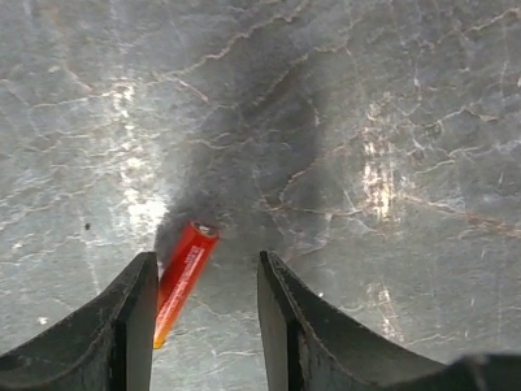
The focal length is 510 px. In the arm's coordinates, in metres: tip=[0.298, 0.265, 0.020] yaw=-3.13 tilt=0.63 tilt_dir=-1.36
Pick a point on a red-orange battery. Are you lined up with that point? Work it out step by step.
Red-orange battery: pixel (186, 266)
Where the gripper would land if it went straight down: (207, 261)
Gap right in the image ≈ -0.006 m
Gap up in the image ≈ -0.002 m
Image right, in the arm's axes = (cos(yaw), sin(yaw)) = (cos(-3.13), sin(-3.13)) = (-1.000, -0.012)
Image up, in the arm's axes = (-sin(yaw), cos(yaw)) = (0.012, -1.000)
Move = gap right × image right + gap up × image up = -0.006 × (-1.000, -0.012) + (-0.002) × (0.012, -1.000) = (0.006, 0.002) m
Goal = tip + move = (0.298, 0.265) + (0.006, 0.002) = (0.304, 0.267) m
Distance to move = √(0.006² + 0.002²) = 0.006 m
Lined up (within 0.02 m)? 0.006 < 0.02, so yes
